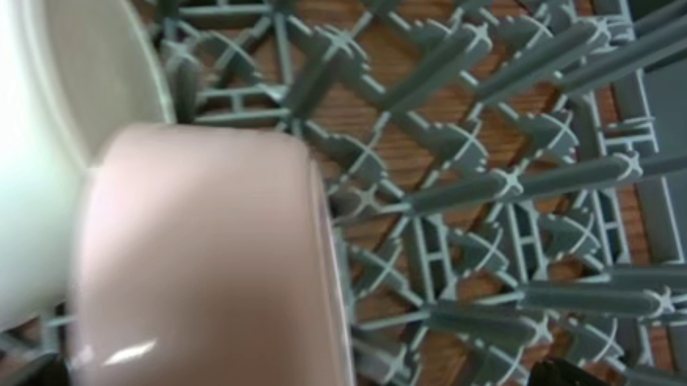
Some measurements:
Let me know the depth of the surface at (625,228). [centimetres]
28.3 cm.

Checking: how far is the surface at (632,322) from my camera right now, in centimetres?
27.1 cm.

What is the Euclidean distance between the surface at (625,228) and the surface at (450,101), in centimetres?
11.7 cm.

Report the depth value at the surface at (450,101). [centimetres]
26.8 cm.

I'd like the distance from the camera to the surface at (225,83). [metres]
0.232 m.

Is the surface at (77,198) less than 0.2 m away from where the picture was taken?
Yes.

